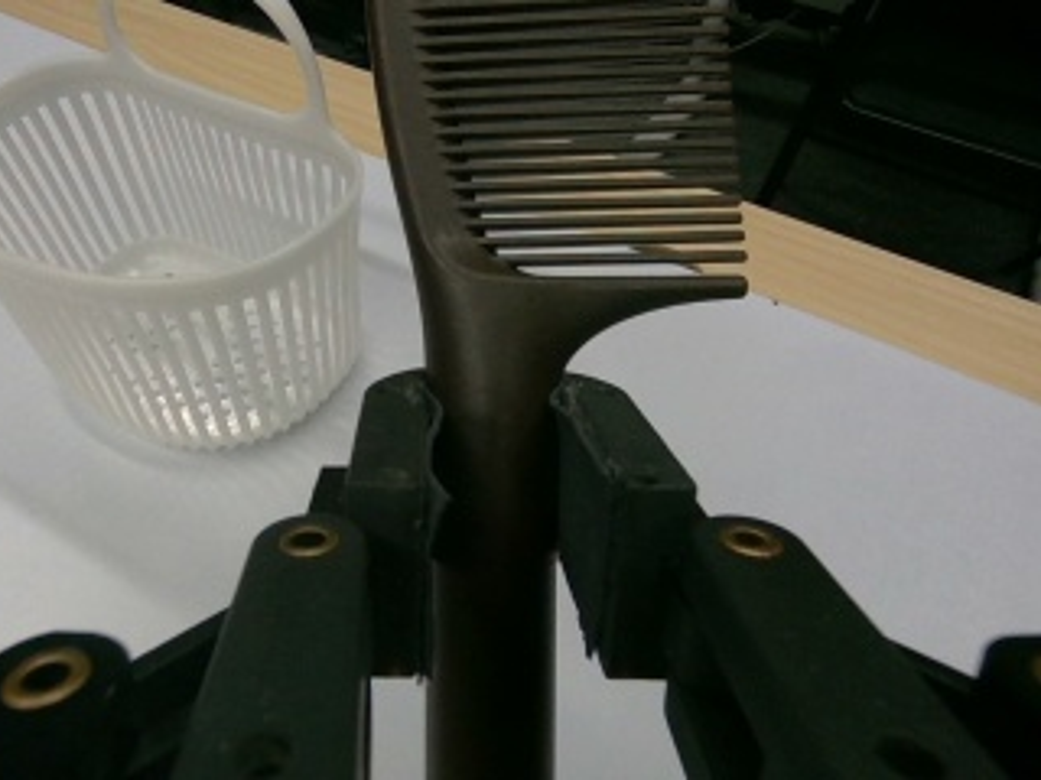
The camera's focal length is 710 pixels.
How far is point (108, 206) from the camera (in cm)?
28.8
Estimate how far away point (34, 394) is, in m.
0.28
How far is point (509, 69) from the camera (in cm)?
8.4
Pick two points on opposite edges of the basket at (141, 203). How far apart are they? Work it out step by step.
Actual size ≈ 14.8 cm
Opposite edges: (77, 64), (324, 399)
Size in the image = √((324 − 77)² + (399 − 64)²) = 416 px
